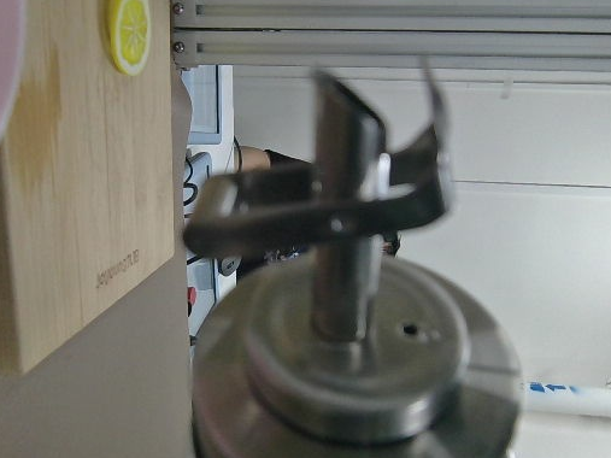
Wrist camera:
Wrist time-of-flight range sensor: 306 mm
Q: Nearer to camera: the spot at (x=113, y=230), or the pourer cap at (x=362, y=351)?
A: the pourer cap at (x=362, y=351)
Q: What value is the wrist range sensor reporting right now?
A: The wrist time-of-flight range sensor reports 306 mm.
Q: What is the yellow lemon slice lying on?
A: The wooden board
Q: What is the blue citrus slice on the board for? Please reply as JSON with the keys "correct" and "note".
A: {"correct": false, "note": "The citrus slice on the board is yellow, not blue, and the photo doesn't show what it is for."}
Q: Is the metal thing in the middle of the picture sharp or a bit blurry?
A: It is a bit blurry, especially around the spout and flap at its top.
